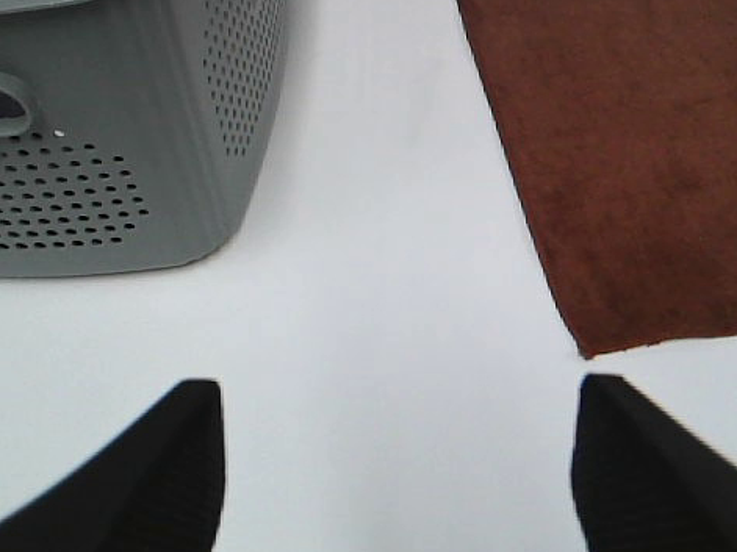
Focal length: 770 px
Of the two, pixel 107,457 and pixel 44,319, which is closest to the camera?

Pixel 107,457

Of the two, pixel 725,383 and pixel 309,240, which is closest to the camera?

Pixel 725,383

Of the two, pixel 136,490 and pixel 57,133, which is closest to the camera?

Pixel 136,490

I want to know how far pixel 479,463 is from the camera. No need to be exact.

15 in

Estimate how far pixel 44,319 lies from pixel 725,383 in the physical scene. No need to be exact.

15 in

